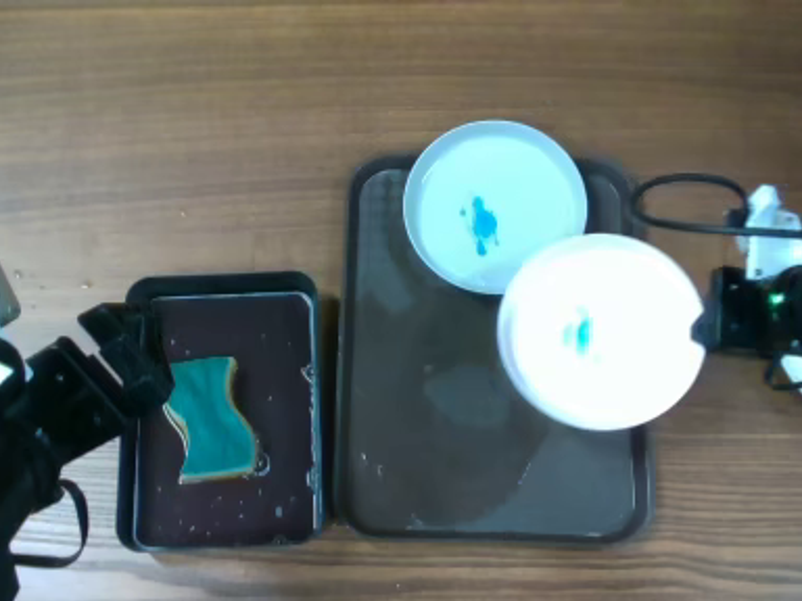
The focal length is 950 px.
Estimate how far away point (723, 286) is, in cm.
76.1
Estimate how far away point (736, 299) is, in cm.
76.4
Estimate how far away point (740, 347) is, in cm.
75.9
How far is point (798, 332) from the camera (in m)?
0.726
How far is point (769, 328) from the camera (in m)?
0.745
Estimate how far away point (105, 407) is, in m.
0.544
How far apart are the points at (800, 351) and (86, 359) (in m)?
0.562
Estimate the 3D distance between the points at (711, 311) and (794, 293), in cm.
11.7
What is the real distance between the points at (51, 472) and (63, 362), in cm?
6.2
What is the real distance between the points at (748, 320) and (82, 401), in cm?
51.4
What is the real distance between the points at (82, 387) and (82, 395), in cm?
0.6
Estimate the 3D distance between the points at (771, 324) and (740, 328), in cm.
2.7
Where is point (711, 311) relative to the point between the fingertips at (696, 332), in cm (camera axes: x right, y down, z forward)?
0.1, -1.7, -3.6
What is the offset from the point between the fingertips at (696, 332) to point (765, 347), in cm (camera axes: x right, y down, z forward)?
2.4, 1.6, -9.9
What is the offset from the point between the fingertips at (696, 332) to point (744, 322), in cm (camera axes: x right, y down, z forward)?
0.5, -0.4, -10.3
